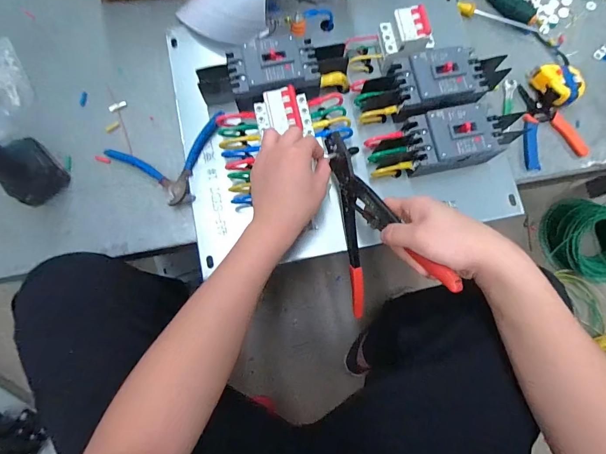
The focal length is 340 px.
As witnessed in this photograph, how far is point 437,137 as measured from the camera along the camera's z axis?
0.482 metres

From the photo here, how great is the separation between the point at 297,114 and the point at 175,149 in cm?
21.1

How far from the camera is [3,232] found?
0.512m

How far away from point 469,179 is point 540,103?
200 mm

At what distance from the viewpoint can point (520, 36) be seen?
62.9 cm

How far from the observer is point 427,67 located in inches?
19.71

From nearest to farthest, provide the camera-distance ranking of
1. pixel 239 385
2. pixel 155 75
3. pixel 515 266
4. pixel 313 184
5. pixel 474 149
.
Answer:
1. pixel 515 266
2. pixel 313 184
3. pixel 474 149
4. pixel 155 75
5. pixel 239 385

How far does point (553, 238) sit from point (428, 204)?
0.836m

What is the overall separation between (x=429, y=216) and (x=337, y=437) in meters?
0.342

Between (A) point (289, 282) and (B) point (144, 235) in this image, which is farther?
(A) point (289, 282)

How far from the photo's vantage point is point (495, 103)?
0.593 m

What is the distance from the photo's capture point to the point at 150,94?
0.567 m

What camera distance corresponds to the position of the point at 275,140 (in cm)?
42.5

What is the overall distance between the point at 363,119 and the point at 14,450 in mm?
948

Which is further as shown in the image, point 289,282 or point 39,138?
point 289,282

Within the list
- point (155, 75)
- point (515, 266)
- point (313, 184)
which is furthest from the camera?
point (155, 75)

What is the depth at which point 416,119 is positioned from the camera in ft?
1.619

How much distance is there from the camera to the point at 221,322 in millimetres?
351

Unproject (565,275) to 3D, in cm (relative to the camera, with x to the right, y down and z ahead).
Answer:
(75.2, 14.0, 97.1)

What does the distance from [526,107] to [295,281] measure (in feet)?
2.082

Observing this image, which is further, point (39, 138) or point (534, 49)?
point (534, 49)

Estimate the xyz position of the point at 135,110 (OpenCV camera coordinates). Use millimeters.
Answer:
(-272, -188, 557)

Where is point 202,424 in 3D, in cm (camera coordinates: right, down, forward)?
(-10.1, 20.0, 33.9)
